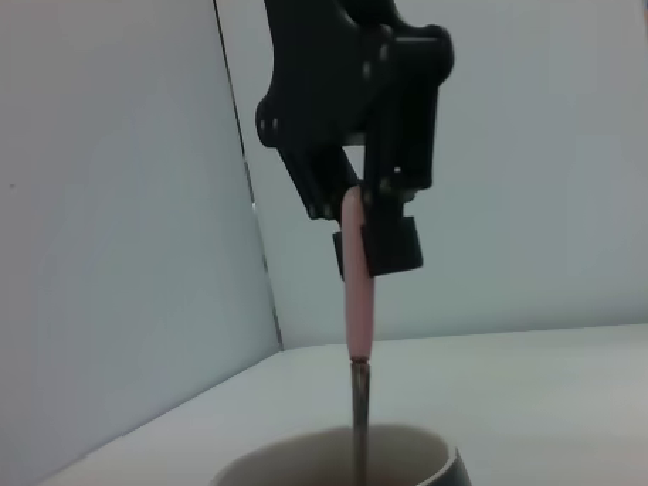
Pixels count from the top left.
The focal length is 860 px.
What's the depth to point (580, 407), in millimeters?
~561 mm
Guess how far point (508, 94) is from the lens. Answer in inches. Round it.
~30 in
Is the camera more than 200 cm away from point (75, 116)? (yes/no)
no
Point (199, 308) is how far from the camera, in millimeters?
~818 mm
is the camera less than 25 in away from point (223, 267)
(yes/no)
no
